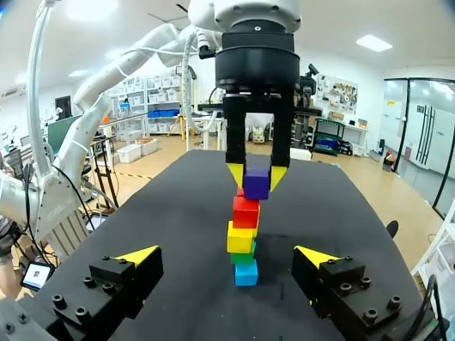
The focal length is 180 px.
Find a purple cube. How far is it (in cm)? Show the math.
Position in the image: (257, 178)
Opposite edges: (243, 183), (269, 183)
Size in pixels = 269 − 243 = 26 px
Physical size ≈ 3.1 cm
Distance from the camera = focal length × physical size ÷ size in pixels = 180 × 3.1 ÷ 26 = 21.5 cm
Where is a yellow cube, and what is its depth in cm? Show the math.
Position in the image: (239, 238)
Opposite edges: (227, 237), (253, 237)
Size in pixels = 253 − 227 = 26 px
Physical size ≈ 3.1 cm
Distance from the camera = focal length × physical size ÷ size in pixels = 180 × 3.1 ÷ 26 = 21.5 cm
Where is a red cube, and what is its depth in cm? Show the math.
Position in the image: (244, 208)
Opposite edges: (245, 227), (246, 199)
Size in pixels = √((246 − 245)² + (227 − 199)²) = 28 px
Physical size ≈ 3.5 cm
Distance from the camera = focal length × physical size ÷ size in pixels = 180 × 3.5 ÷ 28 = 22.5 cm
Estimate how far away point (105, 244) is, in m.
0.273
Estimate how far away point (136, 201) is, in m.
0.413
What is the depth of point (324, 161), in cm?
326.1
